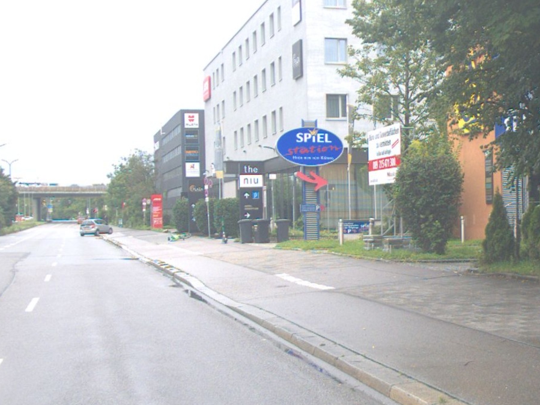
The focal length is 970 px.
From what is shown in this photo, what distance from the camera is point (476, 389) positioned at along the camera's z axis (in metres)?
7.78

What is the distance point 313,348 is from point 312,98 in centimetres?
4570

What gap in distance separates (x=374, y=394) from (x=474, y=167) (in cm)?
3214

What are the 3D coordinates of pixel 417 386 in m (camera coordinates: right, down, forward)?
(1.25, 1.48, 8.13)

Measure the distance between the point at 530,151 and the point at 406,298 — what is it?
14.8 feet

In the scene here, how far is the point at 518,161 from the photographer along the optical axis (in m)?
18.7

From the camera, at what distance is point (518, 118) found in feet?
63.0

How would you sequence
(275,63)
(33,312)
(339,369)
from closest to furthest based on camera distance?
1. (339,369)
2. (33,312)
3. (275,63)

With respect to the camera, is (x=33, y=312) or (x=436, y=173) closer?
(x=33, y=312)

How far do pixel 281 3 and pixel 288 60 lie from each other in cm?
447

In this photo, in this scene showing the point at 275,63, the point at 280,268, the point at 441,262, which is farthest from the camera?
the point at 275,63

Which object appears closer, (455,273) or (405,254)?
(455,273)

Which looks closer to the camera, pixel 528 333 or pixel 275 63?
pixel 528 333

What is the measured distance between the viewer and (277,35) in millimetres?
64569

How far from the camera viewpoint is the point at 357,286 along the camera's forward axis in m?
18.5

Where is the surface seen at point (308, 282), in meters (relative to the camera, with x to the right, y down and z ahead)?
(0.82, 1.61, 20.51)

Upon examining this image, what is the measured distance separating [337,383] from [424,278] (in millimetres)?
10119

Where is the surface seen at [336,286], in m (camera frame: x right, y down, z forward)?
(1.29, 1.55, 18.88)

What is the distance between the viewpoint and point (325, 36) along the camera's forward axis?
56.6 m

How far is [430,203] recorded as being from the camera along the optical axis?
79.7ft

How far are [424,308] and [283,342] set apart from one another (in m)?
2.48

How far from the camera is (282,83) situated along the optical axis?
208 feet

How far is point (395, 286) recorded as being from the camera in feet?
57.1
